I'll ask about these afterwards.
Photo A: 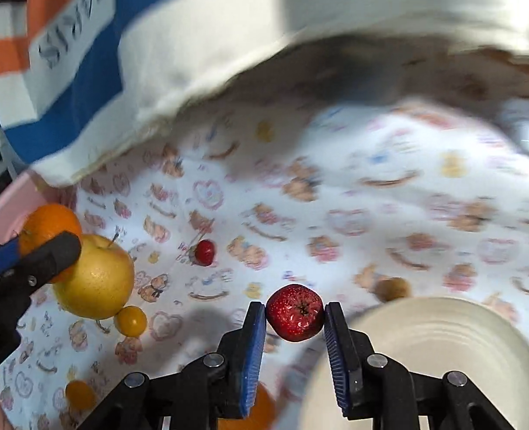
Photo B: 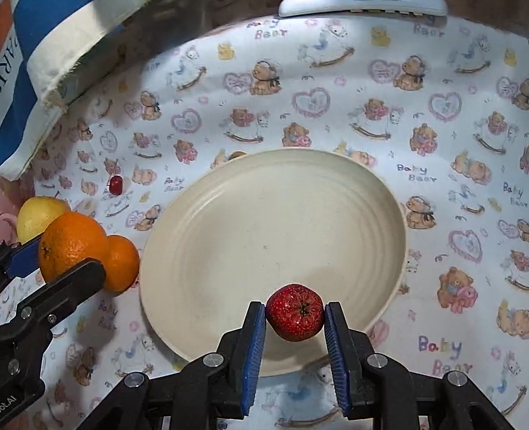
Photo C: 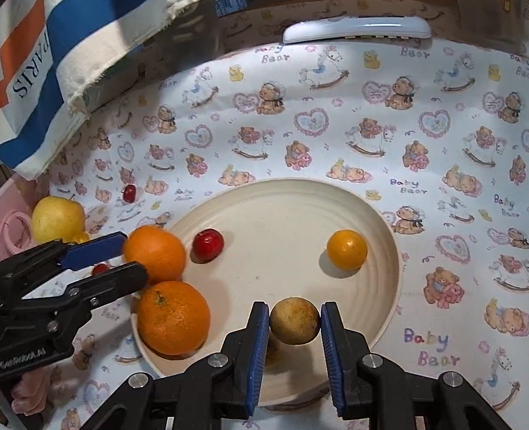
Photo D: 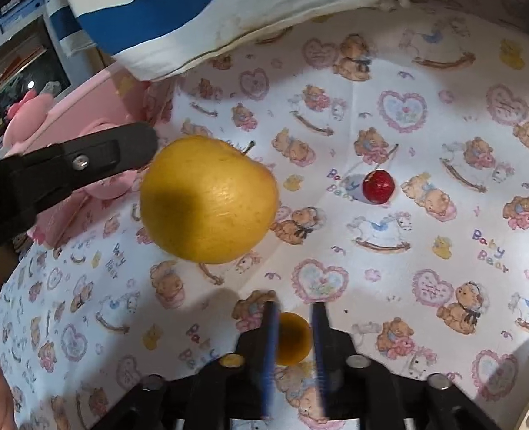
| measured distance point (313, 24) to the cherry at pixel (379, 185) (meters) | 0.130 |
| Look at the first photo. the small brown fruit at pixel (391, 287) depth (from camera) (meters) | 0.200 |
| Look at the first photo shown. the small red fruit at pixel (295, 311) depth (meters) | 0.110 |
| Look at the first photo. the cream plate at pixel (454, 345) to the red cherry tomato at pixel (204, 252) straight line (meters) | 0.238 |
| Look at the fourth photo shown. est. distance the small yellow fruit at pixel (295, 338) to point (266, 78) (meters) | 0.202 |
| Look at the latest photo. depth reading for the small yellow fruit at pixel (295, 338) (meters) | 0.114 |
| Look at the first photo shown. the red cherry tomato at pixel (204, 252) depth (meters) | 0.259 |
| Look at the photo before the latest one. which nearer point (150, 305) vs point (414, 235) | point (150, 305) |
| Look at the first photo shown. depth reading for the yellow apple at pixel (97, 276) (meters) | 0.191 |
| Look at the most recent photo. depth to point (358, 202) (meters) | 0.198 |
